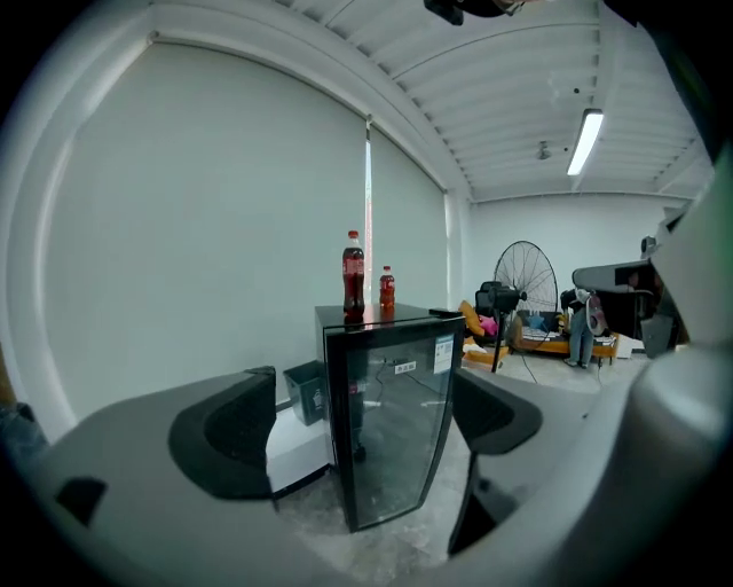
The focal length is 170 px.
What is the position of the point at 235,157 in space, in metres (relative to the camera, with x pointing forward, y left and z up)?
(0.537, 0.578, 0.585)

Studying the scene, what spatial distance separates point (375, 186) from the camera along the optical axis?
1194 mm

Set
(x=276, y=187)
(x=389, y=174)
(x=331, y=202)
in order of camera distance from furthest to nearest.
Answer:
1. (x=389, y=174)
2. (x=331, y=202)
3. (x=276, y=187)

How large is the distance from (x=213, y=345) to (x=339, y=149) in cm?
129.3

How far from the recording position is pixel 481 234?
2.803 m

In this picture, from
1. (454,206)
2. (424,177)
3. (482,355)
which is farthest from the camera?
(454,206)

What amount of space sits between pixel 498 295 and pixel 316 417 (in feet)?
4.369

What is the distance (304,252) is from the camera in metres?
0.841

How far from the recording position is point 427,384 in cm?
40.5

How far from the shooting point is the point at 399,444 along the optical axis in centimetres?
39.5

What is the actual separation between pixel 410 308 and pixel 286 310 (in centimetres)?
58.2

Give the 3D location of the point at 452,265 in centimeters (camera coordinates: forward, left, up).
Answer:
(232.0, -125.2, 35.2)

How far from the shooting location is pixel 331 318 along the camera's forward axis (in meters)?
0.444

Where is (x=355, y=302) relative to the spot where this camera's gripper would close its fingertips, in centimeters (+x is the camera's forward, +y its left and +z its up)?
(35.6, 3.7, 2.0)

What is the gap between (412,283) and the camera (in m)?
1.635

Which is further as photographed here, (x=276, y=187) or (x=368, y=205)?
(x=368, y=205)

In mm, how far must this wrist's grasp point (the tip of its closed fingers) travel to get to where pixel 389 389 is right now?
323

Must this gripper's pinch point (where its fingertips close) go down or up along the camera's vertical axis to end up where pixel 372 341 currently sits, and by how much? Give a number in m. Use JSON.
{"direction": "down", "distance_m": 0.054}

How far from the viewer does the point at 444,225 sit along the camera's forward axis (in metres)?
2.280

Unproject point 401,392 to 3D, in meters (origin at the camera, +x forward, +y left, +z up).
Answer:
(0.383, -0.087, -0.254)

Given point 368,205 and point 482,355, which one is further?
point 482,355

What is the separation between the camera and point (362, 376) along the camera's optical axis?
0.348m

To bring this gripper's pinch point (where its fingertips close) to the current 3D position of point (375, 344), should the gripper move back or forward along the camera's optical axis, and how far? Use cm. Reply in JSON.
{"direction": "forward", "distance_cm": 24.3}

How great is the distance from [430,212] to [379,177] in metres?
0.939

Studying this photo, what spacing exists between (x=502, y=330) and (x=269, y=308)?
144.3cm

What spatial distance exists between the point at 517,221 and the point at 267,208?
12.138ft

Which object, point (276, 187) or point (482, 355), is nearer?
point (276, 187)
